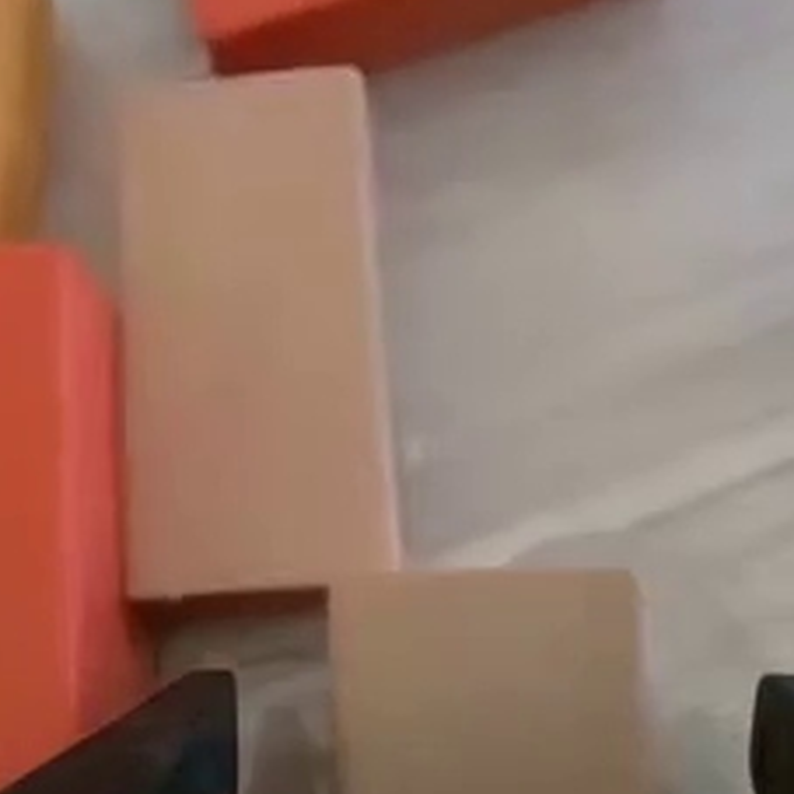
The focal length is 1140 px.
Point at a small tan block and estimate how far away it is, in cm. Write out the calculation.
Location: (491, 746)
Edge pixels: (335, 747), (657, 743)
Apparent size = √((657 − 335)² + (747 − 743)²) = 322 px
Real size ≈ 3.1 cm
Depth = focal length × real size ÷ apparent size = 1140 × 3.1 ÷ 322 = 11.0 cm
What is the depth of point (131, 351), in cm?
13.2
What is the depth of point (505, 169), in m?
0.148
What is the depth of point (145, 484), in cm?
12.8
